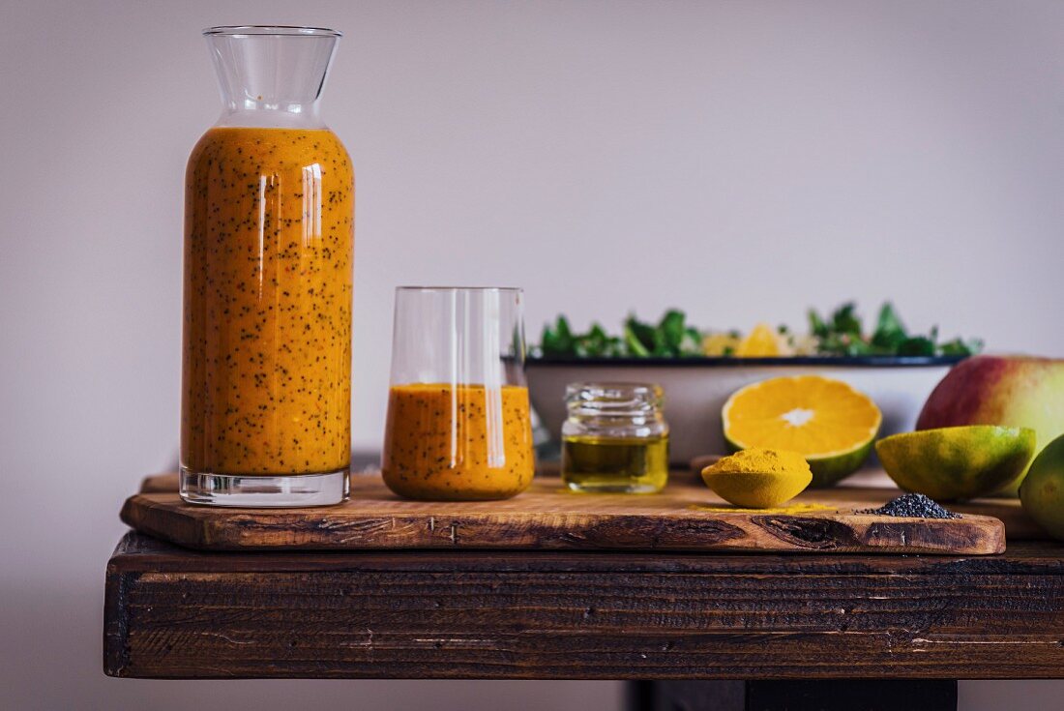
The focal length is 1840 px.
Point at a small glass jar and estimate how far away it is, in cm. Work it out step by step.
Pixel: (614, 438)
Edges: (602, 383), (628, 492)
Apparent span = sqrt((628 - 602)^2 + (492 - 383)^2) = 112 px
Actual span: about 6.5 cm
Depth = focal length * actual span / apparent span = 1840 * 6.5 / 112 = 106.8 cm
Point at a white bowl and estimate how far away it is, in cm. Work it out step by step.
Pixel: (726, 378)
Edges: (529, 391), (960, 359)
Apparent span = sqrt((960 - 529)^2 + (391 - 359)^2) = 432 px
Actual span: about 27.9 cm
Depth = focal length * actual span / apparent span = 1840 * 27.9 / 432 = 118.8 cm
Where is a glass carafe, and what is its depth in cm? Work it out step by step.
Pixel: (266, 282)
Edges: (262, 503), (270, 27)
Apparent span = sqrt((270 - 262)^2 + (503 - 27)^2) = 476 px
Actual span: about 24.0 cm
Depth = focal length * actual span / apparent span = 1840 * 24.0 / 476 = 92.8 cm
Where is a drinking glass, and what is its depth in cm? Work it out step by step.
Pixel: (458, 395)
Edges: (457, 499), (458, 288)
Apparent span = sqrt((458 - 457)^2 + (499 - 288)^2) = 211 px
Actual span: about 11.3 cm
Depth = focal length * actual span / apparent span = 1840 * 11.3 / 211 = 98.5 cm
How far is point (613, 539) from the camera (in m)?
0.900
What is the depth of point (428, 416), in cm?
98.0
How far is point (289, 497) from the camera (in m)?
0.929
